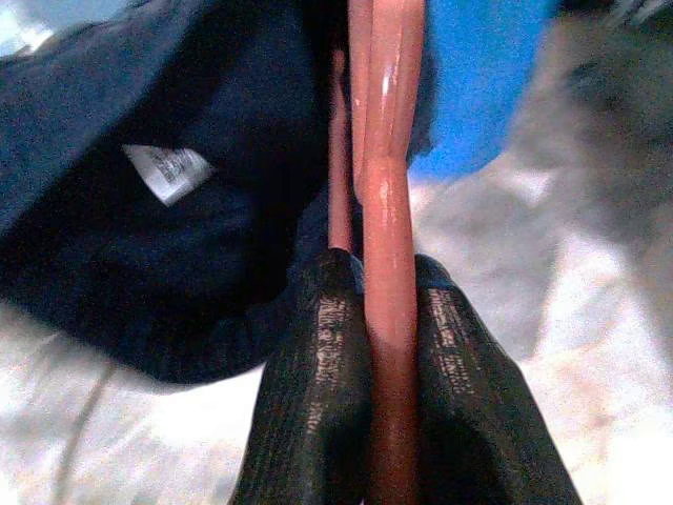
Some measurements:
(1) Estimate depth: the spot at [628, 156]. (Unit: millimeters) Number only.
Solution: 924
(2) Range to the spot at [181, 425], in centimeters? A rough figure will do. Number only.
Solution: 85
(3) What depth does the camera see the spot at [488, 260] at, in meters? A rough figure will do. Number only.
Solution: 0.88
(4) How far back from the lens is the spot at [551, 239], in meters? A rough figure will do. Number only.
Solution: 0.88
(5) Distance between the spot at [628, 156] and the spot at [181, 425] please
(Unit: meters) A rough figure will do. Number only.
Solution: 1.10
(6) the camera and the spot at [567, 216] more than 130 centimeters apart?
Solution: no
